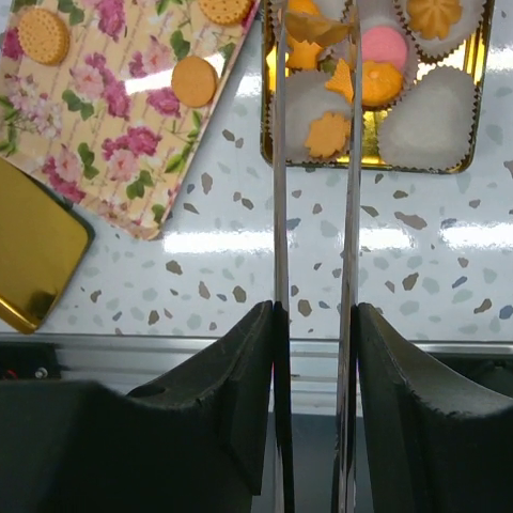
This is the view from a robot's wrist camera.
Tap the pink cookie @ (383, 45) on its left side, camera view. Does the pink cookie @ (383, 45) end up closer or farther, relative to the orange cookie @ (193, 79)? farther
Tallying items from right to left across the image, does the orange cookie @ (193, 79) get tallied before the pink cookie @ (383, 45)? no
